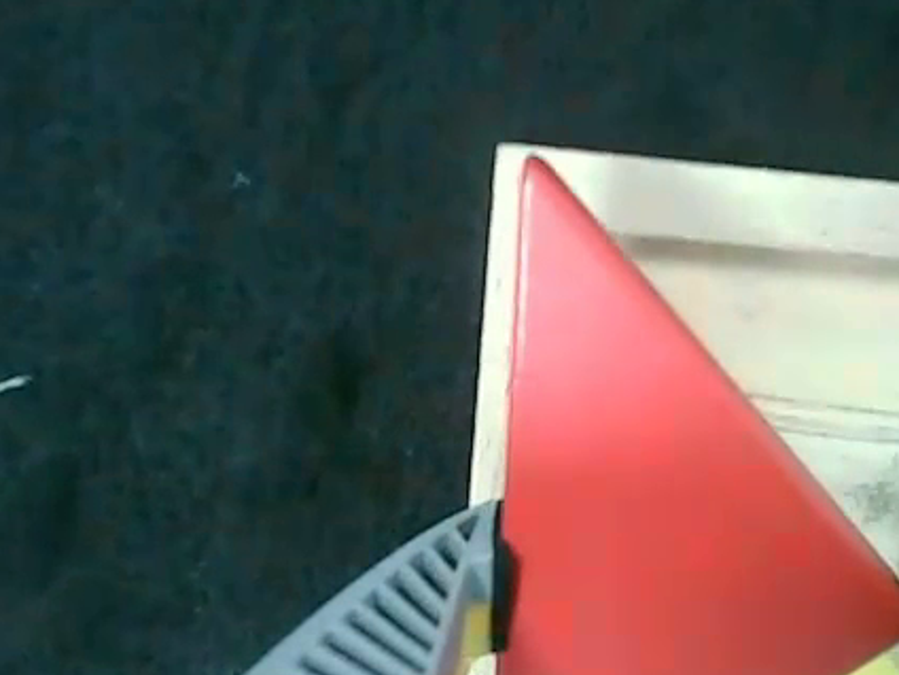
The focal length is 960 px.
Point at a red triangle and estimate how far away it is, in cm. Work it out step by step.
Pixel: (622, 629)
Endpoints: (503, 522), (861, 537)
Apparent size = sqrt((861 - 503)^2 + (537 - 522)^2) = 358 px
True size ≈ 4.4 cm
Depth = focal length * true size / apparent size = 960 * 4.4 / 358 = 11.8 cm
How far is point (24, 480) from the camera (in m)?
0.131
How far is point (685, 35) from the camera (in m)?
0.124
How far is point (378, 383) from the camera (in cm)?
13.1
